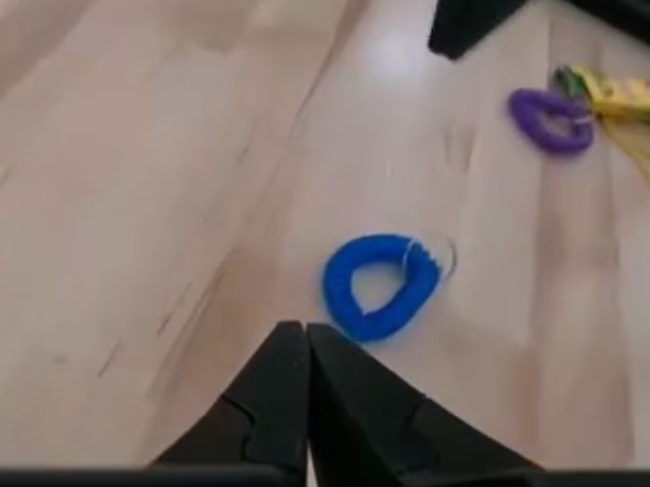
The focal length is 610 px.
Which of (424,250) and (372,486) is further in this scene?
(424,250)

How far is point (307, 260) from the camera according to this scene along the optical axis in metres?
0.246

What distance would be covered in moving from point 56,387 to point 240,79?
175 mm

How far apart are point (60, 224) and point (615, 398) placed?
0.239m

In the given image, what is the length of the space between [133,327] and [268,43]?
184 millimetres

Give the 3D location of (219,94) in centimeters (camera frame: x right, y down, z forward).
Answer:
(-5.0, -7.0, 28.1)

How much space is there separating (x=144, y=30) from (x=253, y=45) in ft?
0.186

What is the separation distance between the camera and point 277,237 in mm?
246

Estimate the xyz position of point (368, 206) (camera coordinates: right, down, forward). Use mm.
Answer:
(19, -17, 279)

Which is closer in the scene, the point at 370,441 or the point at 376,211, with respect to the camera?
the point at 370,441

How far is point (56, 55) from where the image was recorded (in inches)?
10.02

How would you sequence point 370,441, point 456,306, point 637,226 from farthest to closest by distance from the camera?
point 637,226 → point 456,306 → point 370,441

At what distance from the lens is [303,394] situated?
3.05 inches

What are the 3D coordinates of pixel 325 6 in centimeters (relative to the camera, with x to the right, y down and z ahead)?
(-0.1, -14.1, 36.2)

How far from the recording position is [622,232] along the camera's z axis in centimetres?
34.9

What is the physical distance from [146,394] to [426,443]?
14.3 cm

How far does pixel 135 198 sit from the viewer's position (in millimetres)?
228

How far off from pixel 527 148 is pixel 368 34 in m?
0.113

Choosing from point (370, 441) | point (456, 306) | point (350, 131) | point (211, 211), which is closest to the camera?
point (370, 441)

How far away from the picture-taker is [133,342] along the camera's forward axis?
0.195 metres

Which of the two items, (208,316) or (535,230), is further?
(535,230)

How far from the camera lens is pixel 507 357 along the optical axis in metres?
0.261

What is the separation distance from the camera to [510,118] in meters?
0.370
